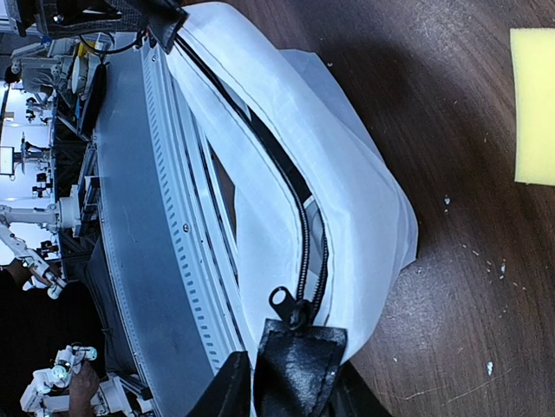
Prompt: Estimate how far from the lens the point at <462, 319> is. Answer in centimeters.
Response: about 13.9 cm

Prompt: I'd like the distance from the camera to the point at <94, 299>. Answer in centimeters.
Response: about 84.1 cm

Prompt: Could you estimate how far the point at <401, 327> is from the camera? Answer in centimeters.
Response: about 16.6 cm

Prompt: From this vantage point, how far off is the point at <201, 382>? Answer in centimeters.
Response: about 35.5 cm

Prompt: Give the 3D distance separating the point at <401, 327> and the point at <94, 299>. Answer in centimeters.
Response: about 102.0 cm

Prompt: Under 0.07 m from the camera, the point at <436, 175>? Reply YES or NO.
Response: NO

